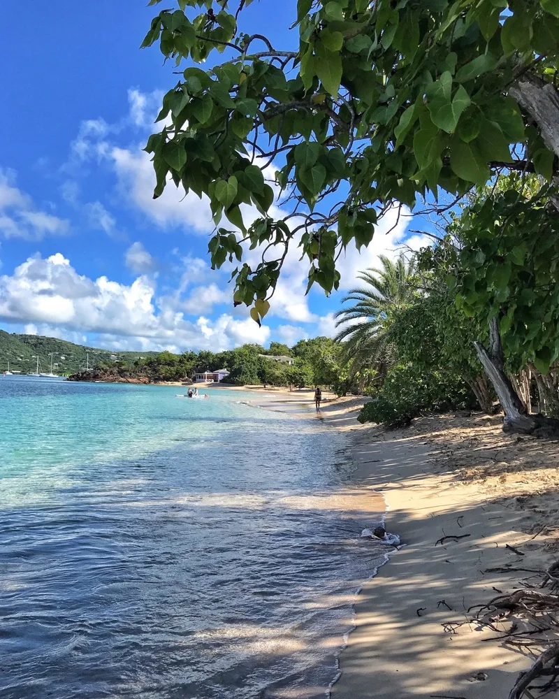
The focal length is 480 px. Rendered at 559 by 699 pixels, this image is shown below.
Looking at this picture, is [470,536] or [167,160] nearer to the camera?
[167,160]

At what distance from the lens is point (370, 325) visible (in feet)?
90.5

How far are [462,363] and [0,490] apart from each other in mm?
12076

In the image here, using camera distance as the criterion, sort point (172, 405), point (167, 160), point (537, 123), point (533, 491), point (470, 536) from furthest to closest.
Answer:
1. point (172, 405)
2. point (533, 491)
3. point (470, 536)
4. point (537, 123)
5. point (167, 160)

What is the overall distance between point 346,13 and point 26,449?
1812 cm

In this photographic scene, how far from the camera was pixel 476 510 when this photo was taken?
5.96 metres

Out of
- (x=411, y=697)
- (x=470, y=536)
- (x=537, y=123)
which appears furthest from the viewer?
(x=470, y=536)

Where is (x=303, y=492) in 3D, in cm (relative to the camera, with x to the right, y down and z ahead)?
(47, 276, 930)

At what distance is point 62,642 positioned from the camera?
3930 millimetres

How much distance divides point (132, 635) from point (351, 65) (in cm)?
432

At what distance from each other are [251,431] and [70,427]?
32.9 ft

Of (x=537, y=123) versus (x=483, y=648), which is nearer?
(x=537, y=123)

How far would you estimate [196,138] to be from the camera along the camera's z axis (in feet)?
4.97

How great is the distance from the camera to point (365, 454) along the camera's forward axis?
14.0 meters

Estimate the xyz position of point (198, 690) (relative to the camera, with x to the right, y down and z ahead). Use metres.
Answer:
(-0.54, 2.25, 3.19)

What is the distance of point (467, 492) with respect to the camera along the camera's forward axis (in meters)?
7.09

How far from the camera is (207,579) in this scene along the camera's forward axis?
5.01 metres

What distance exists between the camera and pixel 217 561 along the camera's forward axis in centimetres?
555

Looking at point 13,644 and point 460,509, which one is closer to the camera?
point 13,644

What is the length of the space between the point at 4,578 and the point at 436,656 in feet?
15.1

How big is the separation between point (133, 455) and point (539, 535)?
43.5 feet

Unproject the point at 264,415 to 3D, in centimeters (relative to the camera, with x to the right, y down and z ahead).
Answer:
(-111, 487, 3556)

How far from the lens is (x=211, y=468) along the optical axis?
1254 centimetres
